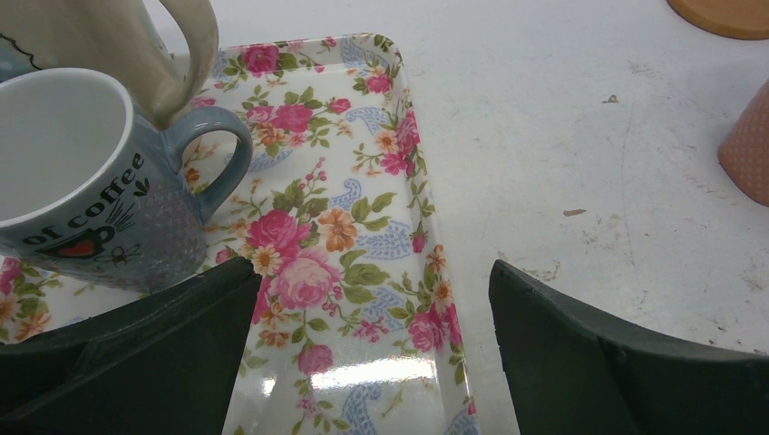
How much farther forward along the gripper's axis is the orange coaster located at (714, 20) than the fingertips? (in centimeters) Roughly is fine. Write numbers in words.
twenty centimetres
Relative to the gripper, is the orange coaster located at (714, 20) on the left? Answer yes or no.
no
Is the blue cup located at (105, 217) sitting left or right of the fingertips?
left
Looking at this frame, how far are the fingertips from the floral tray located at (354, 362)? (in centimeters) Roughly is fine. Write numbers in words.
six centimetres
